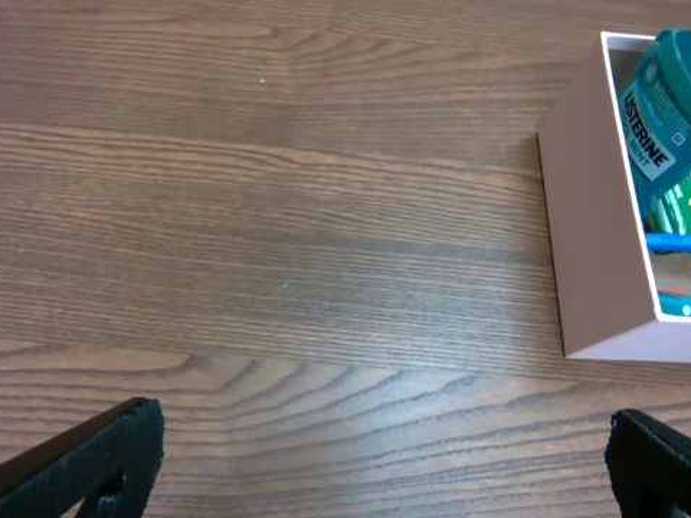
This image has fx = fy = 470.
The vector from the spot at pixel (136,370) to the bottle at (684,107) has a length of 0.347 metres.
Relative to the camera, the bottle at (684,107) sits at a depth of 0.230 metres.
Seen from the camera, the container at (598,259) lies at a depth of 0.265 metres.
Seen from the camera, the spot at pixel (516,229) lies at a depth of 0.338 metres.
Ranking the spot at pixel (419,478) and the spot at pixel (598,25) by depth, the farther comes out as the spot at pixel (598,25).
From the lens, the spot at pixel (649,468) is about 0.076 metres away.
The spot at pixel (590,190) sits 0.278 metres from the camera.
